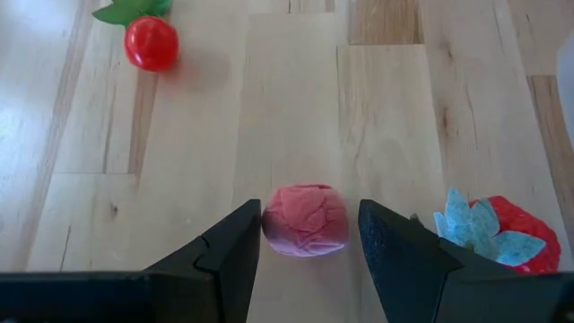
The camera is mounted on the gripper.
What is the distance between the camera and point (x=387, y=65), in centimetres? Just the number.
13.9
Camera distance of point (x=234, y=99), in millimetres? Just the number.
138
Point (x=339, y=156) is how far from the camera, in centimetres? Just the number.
12.6
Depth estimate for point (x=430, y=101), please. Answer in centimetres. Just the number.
13.1
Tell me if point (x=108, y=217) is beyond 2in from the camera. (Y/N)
Y
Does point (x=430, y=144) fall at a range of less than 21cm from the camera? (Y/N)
Y
